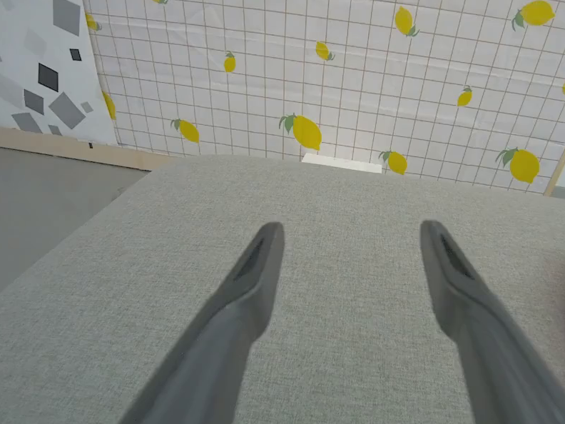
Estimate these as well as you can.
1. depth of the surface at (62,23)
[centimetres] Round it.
89 centimetres.
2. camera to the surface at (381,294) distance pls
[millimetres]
252 millimetres.
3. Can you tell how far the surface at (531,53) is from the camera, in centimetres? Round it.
66 centimetres.
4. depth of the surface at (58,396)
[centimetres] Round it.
21 centimetres.
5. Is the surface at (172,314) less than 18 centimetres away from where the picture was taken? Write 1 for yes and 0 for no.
0
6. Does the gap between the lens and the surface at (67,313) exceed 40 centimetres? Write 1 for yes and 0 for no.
0
